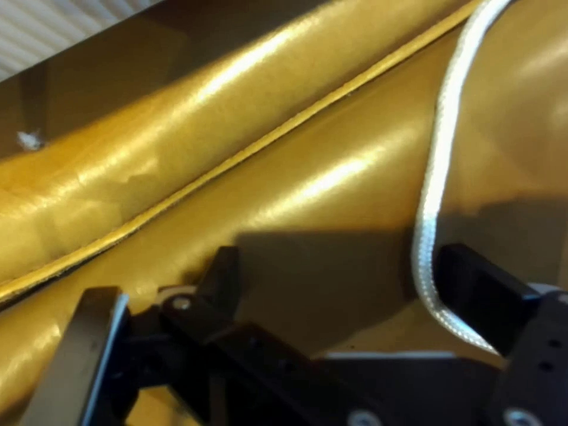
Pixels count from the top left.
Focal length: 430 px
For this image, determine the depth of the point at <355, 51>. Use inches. 6.5 in
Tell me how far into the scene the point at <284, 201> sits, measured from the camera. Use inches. 6.3 in
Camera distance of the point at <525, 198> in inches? 6.3 in
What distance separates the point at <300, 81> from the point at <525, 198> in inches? 3.6 in
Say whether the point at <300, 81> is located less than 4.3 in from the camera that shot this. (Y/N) N
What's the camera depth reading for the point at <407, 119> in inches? 6.2 in
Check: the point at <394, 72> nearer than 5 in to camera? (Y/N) N
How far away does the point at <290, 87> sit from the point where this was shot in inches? 6.6 in
